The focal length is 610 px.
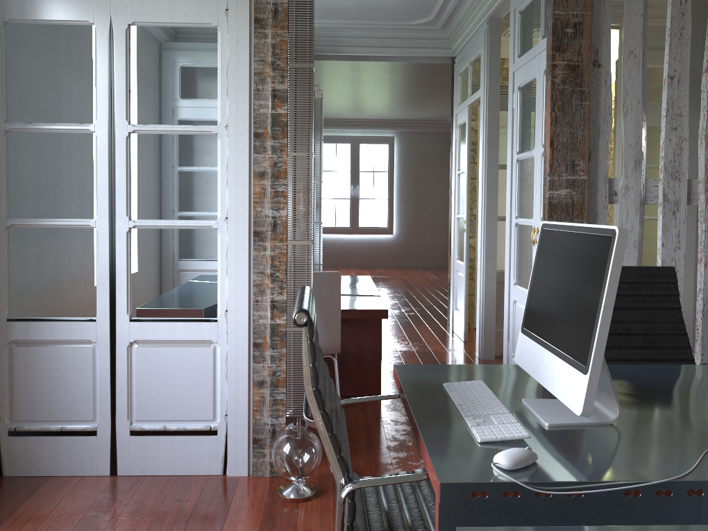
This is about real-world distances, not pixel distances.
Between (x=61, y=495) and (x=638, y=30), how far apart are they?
3260mm

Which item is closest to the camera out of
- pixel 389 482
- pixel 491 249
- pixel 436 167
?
pixel 389 482

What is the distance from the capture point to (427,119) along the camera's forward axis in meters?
12.1

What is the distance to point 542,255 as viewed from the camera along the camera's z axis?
5.65 ft

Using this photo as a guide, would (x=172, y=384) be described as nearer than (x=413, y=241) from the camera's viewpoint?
Yes

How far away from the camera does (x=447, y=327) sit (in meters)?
6.48

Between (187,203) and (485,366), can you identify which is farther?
(187,203)

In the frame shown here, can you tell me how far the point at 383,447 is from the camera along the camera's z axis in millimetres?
3264

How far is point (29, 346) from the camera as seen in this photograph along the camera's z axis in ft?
9.30

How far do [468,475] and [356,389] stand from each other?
2.90m

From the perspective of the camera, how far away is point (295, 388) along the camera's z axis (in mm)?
2839

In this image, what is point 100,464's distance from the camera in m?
2.89

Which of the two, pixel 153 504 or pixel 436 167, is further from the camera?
pixel 436 167

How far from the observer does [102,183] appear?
2764 millimetres

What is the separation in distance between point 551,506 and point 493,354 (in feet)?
13.2

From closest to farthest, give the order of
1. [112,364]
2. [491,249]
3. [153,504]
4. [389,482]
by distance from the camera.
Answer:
[389,482], [153,504], [112,364], [491,249]

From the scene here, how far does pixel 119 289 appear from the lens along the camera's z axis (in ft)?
9.23

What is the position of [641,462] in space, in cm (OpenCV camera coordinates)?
(59, 40, 129)

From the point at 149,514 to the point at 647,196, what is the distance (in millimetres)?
2559

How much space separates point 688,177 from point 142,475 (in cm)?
388

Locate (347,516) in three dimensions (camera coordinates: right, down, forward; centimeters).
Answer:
(-1, 55, 138)

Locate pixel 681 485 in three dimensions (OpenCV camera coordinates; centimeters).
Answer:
(63, 42, 121)

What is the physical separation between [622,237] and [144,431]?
2.35m
